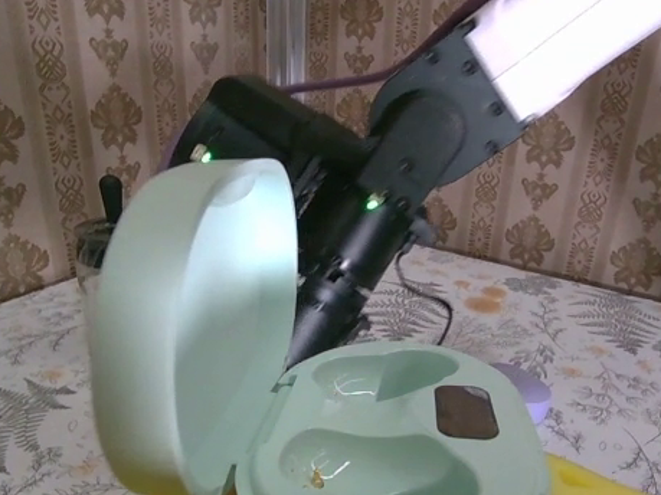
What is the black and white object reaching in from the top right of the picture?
It is a robot arm.
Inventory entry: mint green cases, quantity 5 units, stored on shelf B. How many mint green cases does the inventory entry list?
The entry lists 5 units.
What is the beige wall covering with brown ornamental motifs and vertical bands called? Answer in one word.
Wallpaper
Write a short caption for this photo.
An open mint green case with empty wells sits in front of a black and white robot arm on a table with a plant-patterned cover.
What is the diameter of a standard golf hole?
A standard golf hole is 4.25 inches (108 mm) in diameter.
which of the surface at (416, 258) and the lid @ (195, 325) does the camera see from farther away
surface at (416, 258)
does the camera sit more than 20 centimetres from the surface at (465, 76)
Yes
